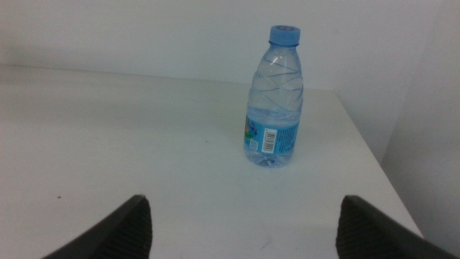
Input: is the bottle @ [274, 111] left of the jaws
Write 1 for yes and 0 for no.
Output: 0
Input: State the gripper-frame displacement from the fingertips to the blue cap @ [284, 34]. [mm]
Output: 51 right / 44 up / 261 forward
Input: Along the gripper's forward direction, how far do the fingertips have left to the bottle @ [274, 111] (mm)? Digits only.
Output: 259
